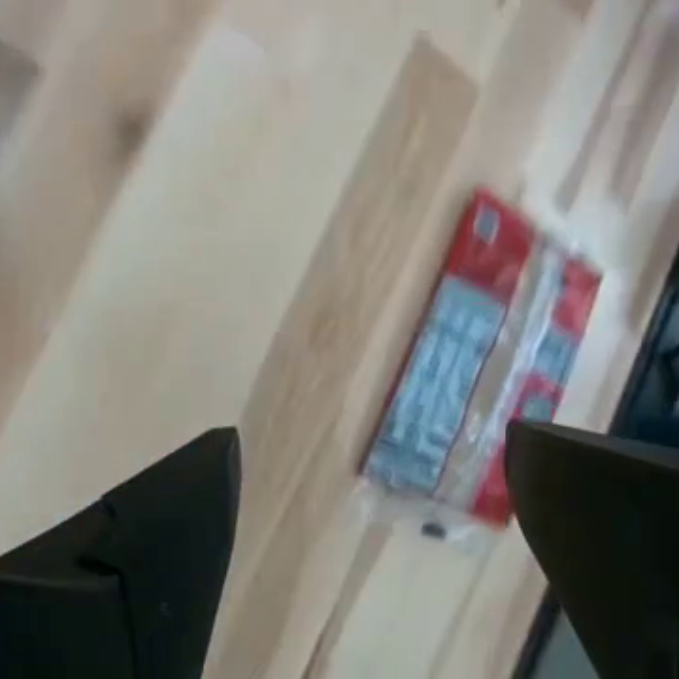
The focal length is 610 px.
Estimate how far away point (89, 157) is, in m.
0.233
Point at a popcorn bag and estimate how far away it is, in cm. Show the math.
Location: (517, 291)
Edge pixels: (434, 501), (540, 234)
Size in the image = sqrt((540 - 434)**2 + (501 - 234)**2) = 287 px
True size ~ 16.2 cm
Distance from the camera = focal length * true size / size in the image = 610 * 16.2 / 287 = 34.4 cm
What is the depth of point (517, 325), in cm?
34.6
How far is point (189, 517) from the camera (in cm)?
7.9
